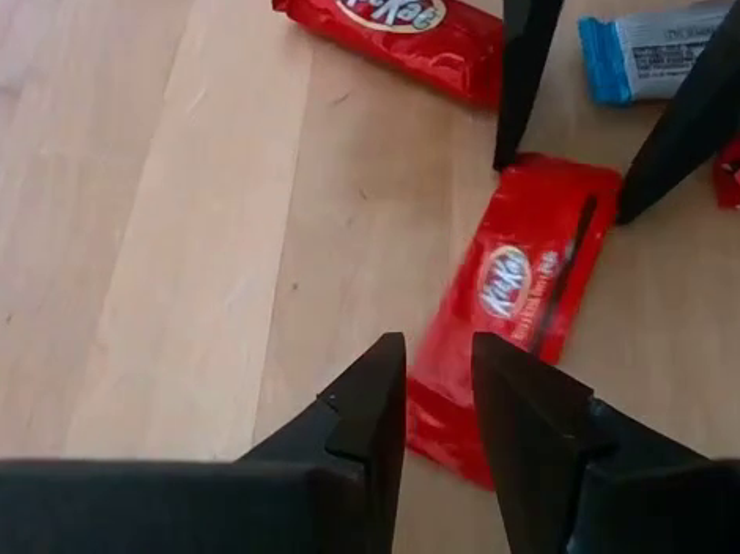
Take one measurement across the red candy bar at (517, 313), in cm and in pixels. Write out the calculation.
Actual span: about 3.1 cm
Endpoints: (452, 282), (564, 336)
Span in pixels = sqrt((564 - 452)^2 + (336 - 282)^2) = 124 px
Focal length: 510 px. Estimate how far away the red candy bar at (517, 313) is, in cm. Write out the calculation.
Depth = focal length * actual span / span in pixels = 510 * 3.1 / 124 = 12.8 cm
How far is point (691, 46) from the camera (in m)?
0.160
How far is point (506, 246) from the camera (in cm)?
13.5
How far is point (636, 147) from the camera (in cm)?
15.8
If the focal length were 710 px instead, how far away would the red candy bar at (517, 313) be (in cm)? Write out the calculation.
Depth = focal length * actual span / span in pixels = 710 * 3.1 / 124 = 17.8 cm
